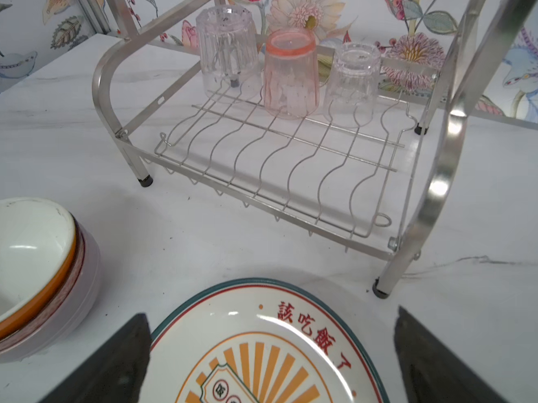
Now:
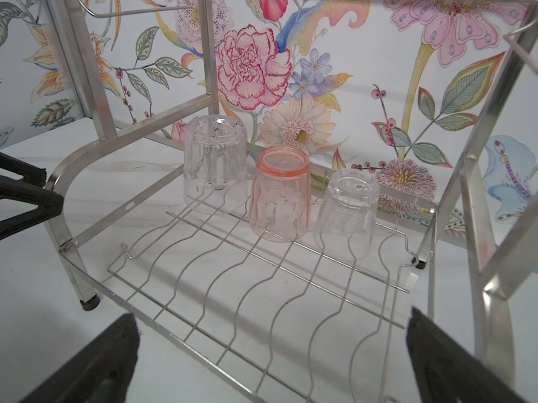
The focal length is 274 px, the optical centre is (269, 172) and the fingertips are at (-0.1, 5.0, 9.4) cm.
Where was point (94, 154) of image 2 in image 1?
[122, 52]
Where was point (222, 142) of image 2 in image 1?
[232, 31]
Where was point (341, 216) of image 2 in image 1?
[347, 90]
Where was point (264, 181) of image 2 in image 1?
[273, 63]
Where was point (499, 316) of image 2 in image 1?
[456, 132]
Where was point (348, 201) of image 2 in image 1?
[351, 73]
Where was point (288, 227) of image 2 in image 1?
[299, 104]
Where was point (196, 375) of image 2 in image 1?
[235, 213]
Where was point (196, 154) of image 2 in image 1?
[210, 48]
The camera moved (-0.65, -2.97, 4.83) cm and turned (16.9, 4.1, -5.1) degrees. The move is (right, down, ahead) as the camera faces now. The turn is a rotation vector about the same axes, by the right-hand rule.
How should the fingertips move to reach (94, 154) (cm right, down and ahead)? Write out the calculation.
Same point in image 1: (122, 52)
Lens distortion: small, but non-square pixels can throw off triangulation
Estimated depth: about 25.0 cm
Right of the camera = (x - centre x) * depth / focal length = (94 - 269) * 25.0 / 274 = -16.0 cm
Down from the camera = (y - centre y) * depth / focal length = (154 - 172) * 25.0 / 274 = -1.6 cm
From the fingertips = (right, down, depth) - fingertips = (-16.0, -1.6, 25.0) - (-0.1, 5.0, 9.4) = (-15.9, -6.6, 15.6) cm
Would closing now pinch that exact spot? no
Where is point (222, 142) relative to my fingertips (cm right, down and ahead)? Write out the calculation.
Same point in image 1: (232, 31)
Lens distortion: small, but non-square pixels can throw off triangulation
Estimated depth: about 29.9 cm
Right of the camera: about -5.2 cm
Down from the camera: about -3.0 cm
From the fingertips = (right, down, depth) - fingertips = (-5.2, -3.0, 29.9) - (-0.1, 5.0, 9.4) = (-5.1, -8.0, 20.5) cm
Would closing now pinch that exact spot? no
